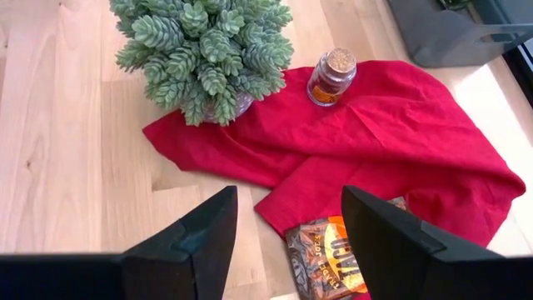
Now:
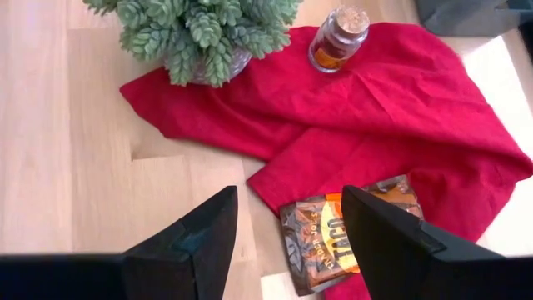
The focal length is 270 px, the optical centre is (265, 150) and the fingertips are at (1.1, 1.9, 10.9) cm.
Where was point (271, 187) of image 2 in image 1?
[276, 212]
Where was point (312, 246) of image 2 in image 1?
[317, 266]
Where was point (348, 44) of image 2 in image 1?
[339, 81]
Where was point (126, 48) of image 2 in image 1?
[149, 98]
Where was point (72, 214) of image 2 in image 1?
[101, 243]
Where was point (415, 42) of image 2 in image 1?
[403, 75]
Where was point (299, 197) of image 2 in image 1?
[303, 221]
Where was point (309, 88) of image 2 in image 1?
[307, 121]
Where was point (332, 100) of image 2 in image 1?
[328, 131]
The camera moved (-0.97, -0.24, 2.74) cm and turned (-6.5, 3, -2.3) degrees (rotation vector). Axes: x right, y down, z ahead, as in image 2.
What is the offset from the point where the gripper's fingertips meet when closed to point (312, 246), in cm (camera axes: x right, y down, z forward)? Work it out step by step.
Same point in image 1: (317, 266)
Lens distortion: small
Corrected for the turn = (317, 266) rotated by (6.5, -3, 2.3) degrees = (297, 232)
Parallax in x = 297 − 312 = -15 px
Pixels from centre = 297 − 265 = 32 px
Depth = (focal length × move right − pixels from centre × move ahead) ÷ parallax = (270 × (-0.97) − 32 × 2.74) ÷ (-15) = (-261.9 − 87.68) ÷ (-15) = -349.58 ÷ (-15) = 23.3 cm
Right of the camera = (x − centre x) × depth ÷ focal length = (312 − 265) × 23.3 ÷ 270 = 4.1 cm
Down from the camera = (y − centre y) × depth ÷ focal length = (246 − 150) × 23.3 ÷ 270 = 8.3 cm
From the fingertips = (right, down, depth) − fingertips = (4.1, 8.3, 23.3) − (1.1, 1.9, 10.9) = (3.0, 6.4, 12.4) cm
Between the fingers? no
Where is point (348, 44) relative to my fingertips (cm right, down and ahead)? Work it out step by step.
Same point in image 1: (339, 81)
Lens distortion: small
Corrected for the turn = (339, 81) rotated by (6.5, -3, 2.3) degrees = (330, 51)
Parallax in x = 330 − 348 = -18 px
Pixels from centre = 330 − 265 = 65 px
Depth = (focal length × move right − pixels from centre × move ahead) ÷ parallax = (270 × (-0.97) − 65 × 2.74) ÷ (-18) = (-261.9 − 178.1) ÷ (-18) = -440 ÷ (-18) = 24.4 cm
Right of the camera ≈ 7.6 cm
Down from the camera ≈ -9.7 cm
From the fingertips = (right, down, depth) − fingertips = (7.6, -9.7, 24.4) − (1.1, 1.9, 10.9) = (6.5, -11.6, 13.5) cm
Between the fingers? no
